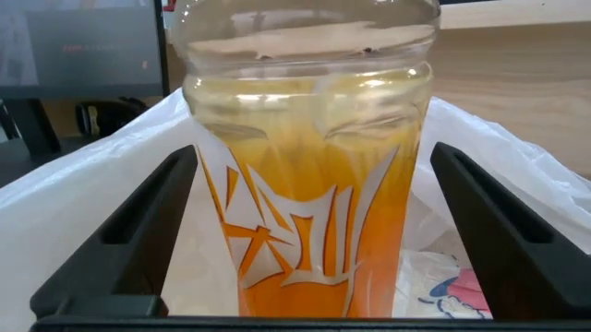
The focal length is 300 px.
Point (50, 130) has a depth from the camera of 47.5 centimetres.
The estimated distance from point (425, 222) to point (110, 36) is 39.3 centimetres.
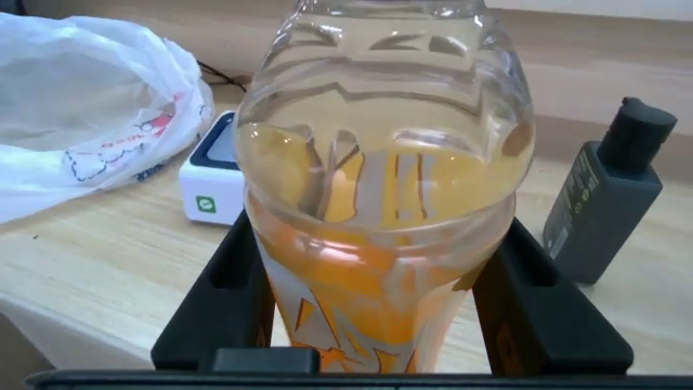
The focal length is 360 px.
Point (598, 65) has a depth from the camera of 47.9 centimetres.
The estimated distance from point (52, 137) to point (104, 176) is 20.3 centimetres.
